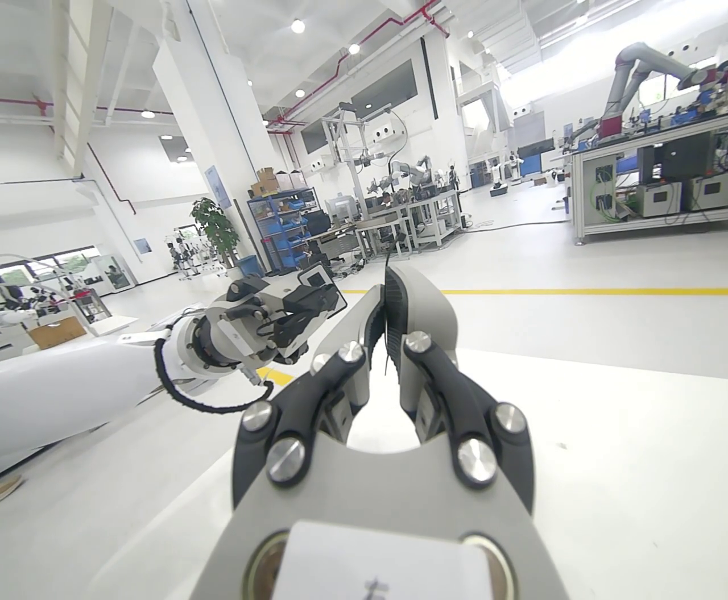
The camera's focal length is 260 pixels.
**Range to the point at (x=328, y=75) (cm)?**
599.8 centimeters

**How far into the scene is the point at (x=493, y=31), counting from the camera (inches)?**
195.6 inches

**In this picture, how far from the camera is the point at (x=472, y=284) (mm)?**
2395 millimeters

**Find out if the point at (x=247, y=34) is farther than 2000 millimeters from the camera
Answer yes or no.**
Yes

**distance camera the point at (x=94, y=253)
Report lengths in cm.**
574.7 centimeters

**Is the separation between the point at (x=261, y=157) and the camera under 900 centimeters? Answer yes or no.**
Yes

